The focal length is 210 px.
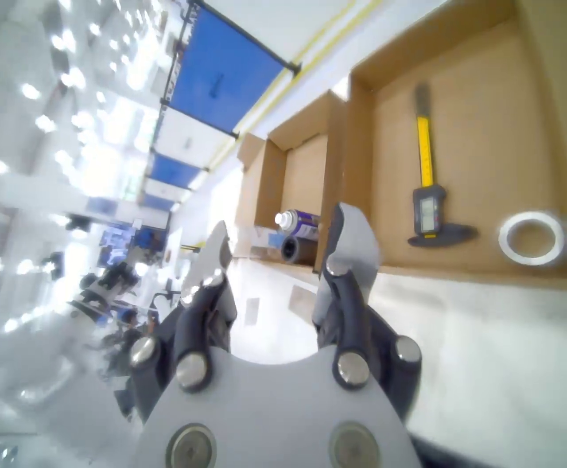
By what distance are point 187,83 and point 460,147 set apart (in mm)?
3213

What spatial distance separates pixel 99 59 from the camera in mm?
2947

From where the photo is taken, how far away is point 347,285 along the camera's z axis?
0.08 meters

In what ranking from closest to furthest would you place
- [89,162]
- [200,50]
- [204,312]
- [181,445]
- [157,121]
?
[181,445], [204,312], [200,50], [157,121], [89,162]

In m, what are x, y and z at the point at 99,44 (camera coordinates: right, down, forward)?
(-2.569, -2.565, 2.764)

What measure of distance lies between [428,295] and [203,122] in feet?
12.12

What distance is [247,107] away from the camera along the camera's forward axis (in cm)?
296.8

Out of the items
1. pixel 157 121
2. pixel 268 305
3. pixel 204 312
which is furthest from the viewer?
pixel 157 121

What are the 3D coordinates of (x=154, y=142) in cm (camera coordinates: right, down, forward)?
(-224.4, -147.3, 377.5)

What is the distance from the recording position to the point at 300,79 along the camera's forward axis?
7.293ft

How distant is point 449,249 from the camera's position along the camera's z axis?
246mm

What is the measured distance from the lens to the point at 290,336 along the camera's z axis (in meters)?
0.44

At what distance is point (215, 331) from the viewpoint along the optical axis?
75 mm

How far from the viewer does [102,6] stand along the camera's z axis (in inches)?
92.73

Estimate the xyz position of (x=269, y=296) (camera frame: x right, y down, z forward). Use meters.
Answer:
(-0.026, 0.178, 0.533)

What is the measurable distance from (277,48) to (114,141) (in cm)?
357.7

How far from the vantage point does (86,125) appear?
3.75 meters

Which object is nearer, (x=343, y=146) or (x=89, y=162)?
(x=343, y=146)

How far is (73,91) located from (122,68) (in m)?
1.10

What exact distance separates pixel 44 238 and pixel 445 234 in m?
6.46

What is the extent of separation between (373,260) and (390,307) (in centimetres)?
24.6

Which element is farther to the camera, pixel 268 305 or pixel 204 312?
pixel 268 305

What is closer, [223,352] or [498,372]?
[223,352]
